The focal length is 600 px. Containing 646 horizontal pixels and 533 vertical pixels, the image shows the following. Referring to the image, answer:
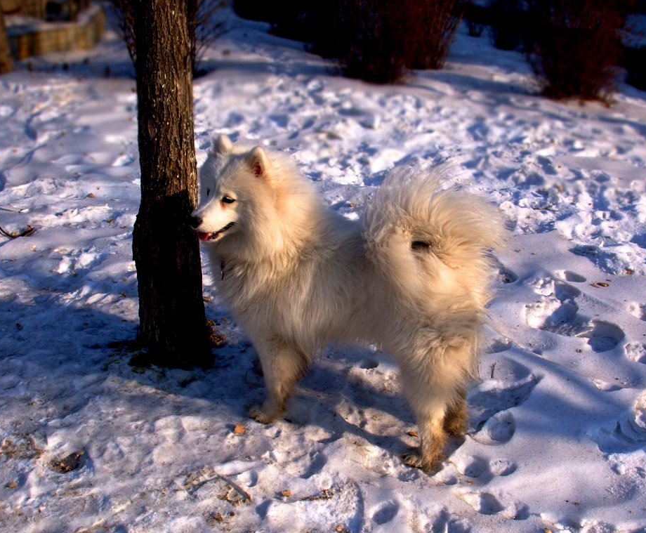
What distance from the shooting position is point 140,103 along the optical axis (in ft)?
11.0

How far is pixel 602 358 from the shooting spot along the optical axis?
380 cm

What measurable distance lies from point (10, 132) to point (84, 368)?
526 centimetres

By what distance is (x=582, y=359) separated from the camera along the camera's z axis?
3.80m

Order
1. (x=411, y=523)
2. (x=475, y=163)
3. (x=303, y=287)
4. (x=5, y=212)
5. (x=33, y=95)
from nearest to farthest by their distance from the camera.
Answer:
(x=411, y=523)
(x=303, y=287)
(x=5, y=212)
(x=475, y=163)
(x=33, y=95)

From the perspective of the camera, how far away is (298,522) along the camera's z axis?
2.68 m

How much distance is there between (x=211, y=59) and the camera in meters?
10.2

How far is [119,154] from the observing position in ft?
23.2

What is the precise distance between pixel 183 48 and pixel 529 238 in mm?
3359

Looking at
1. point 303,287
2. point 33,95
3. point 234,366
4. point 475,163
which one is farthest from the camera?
point 33,95

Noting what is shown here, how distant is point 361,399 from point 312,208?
1212 millimetres

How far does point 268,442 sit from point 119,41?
43.3 ft

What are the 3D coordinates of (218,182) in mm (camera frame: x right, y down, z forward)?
(-544, -433, 3096)

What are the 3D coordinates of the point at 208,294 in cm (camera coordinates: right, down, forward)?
(-87, 21, 458)

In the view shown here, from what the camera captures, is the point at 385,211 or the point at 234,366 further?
the point at 234,366

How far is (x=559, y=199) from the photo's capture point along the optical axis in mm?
6021

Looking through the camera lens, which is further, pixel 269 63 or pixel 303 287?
pixel 269 63

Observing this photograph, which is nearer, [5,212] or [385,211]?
[385,211]

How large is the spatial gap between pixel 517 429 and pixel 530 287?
1.51 meters

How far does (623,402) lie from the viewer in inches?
133

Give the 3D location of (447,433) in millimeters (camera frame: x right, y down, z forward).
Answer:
(695, 931, 3339)

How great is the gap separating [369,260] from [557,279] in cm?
214

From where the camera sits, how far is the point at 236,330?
4.24m
